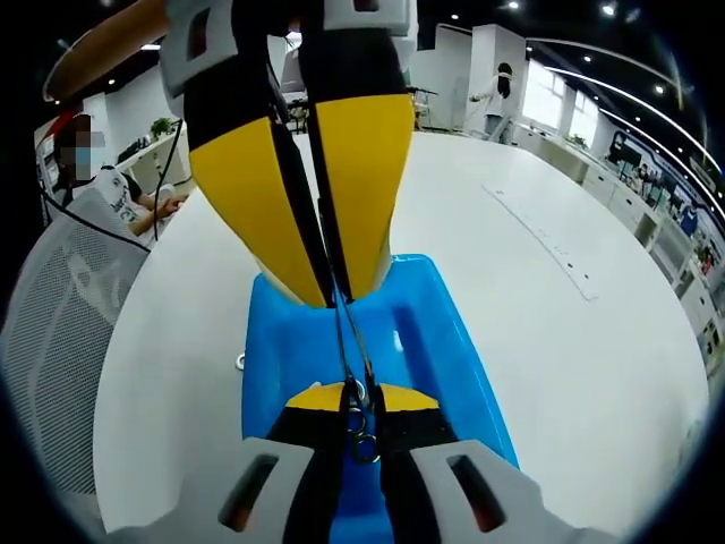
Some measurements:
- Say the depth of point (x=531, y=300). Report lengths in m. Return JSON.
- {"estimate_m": 0.204}
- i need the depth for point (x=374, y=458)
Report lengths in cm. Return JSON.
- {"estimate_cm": 11.5}
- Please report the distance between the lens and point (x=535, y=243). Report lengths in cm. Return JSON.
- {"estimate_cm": 27.6}
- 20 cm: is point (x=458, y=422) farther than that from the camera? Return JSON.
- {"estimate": false}
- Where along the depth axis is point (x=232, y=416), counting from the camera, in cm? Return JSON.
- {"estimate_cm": 12.7}
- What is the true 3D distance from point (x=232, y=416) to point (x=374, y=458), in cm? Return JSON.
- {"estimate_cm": 9.9}
